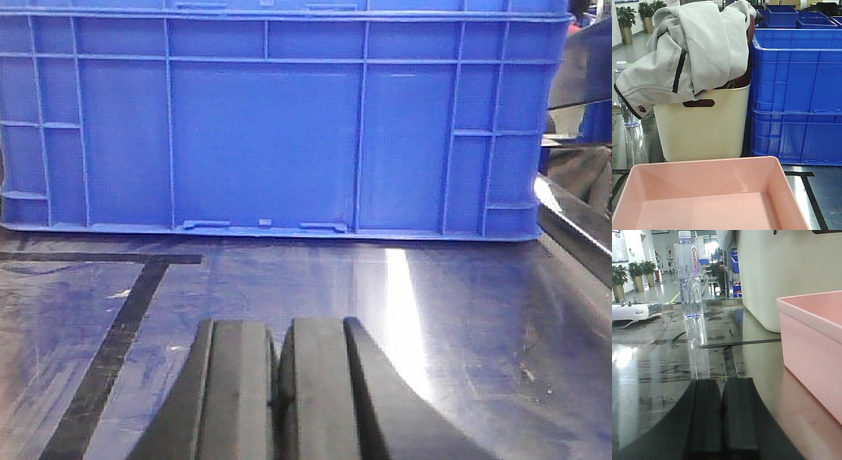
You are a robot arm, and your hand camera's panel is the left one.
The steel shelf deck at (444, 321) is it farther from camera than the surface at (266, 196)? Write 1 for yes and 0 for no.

0

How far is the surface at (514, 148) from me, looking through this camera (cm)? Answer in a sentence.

Along the camera's viewing axis, the surface at (514, 148) is 47.8 cm out.

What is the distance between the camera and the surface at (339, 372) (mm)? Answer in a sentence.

In this image, the depth of the surface at (339, 372) is roughly 96 mm.

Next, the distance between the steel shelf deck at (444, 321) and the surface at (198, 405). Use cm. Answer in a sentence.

The distance of the steel shelf deck at (444, 321) from the surface at (198, 405) is about 31.0 cm.

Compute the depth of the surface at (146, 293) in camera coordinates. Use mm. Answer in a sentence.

In camera coordinates, the surface at (146, 293) has a depth of 389 mm.

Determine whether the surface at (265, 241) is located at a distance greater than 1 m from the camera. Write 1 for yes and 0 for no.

0

